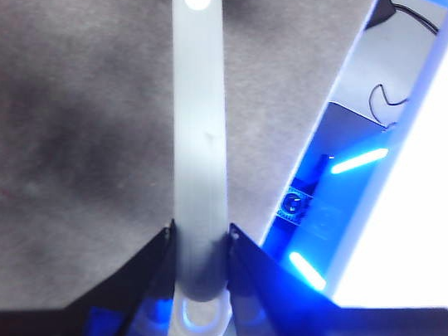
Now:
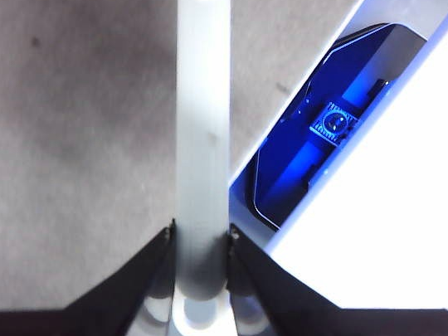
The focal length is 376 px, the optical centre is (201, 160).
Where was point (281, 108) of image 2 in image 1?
hidden
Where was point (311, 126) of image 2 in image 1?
hidden
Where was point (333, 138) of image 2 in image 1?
[293, 219]
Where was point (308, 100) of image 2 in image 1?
hidden
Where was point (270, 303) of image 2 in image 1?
on the gripper
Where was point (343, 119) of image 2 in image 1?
[297, 198]
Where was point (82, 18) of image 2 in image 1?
[13, 227]
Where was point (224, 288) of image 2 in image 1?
moved
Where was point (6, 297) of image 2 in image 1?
out of view
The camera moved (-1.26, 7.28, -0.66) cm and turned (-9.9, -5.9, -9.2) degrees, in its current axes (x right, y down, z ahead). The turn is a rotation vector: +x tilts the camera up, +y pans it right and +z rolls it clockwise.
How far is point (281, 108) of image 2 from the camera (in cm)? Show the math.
In image 1: hidden, so can't triangulate
Depth ~ 23.4 cm
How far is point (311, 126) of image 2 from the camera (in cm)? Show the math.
In image 1: hidden, so can't triangulate
Depth ~ 83.8 cm
